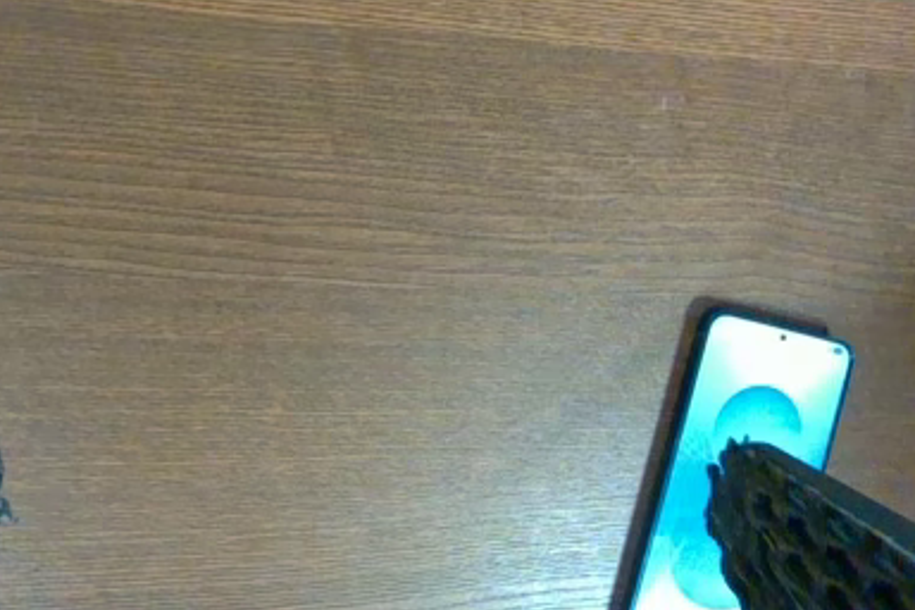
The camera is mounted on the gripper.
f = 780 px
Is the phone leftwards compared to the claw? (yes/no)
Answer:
no
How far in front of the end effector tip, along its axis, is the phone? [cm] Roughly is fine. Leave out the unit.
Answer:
21
